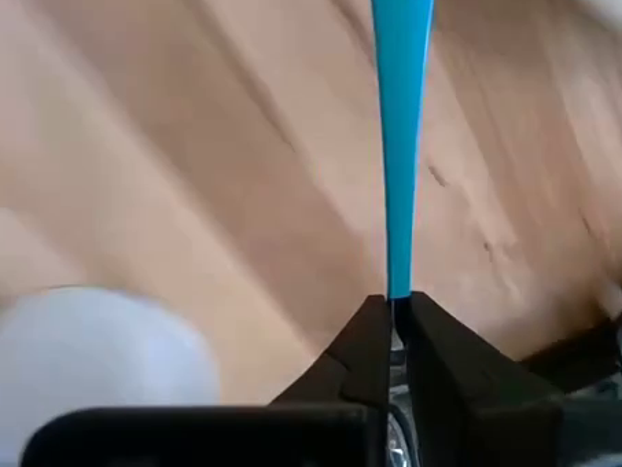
**Question:** does pixel 357,32 sit closer to the lens than pixel 381,291 does
Write 1 for yes and 0 for no.
**Answer:** 1

**Question:** how far away is pixel 116,173 from the camera in this shot
Report lengths in inches.
**Answer:** approximately 6.1 inches

**Question:** What depth does the camera see pixel 523,305 at in inches?
**Answer:** approximately 6.9 inches

**Question:** How much distance separates the camera from pixel 54,77 in inches?
**Answer:** approximately 5.6 inches

**Question:** What is the direct line distance between pixel 116,173 and pixel 202,175 in inches?
**Answer:** approximately 1.1 inches

**Question:** What is the distance between the camera and pixel 202,175 in inches?
**Answer:** approximately 6.1 inches

**Question:** From this vantage point, how far off is pixel 442,161 in inches?
**Answer:** approximately 5.9 inches

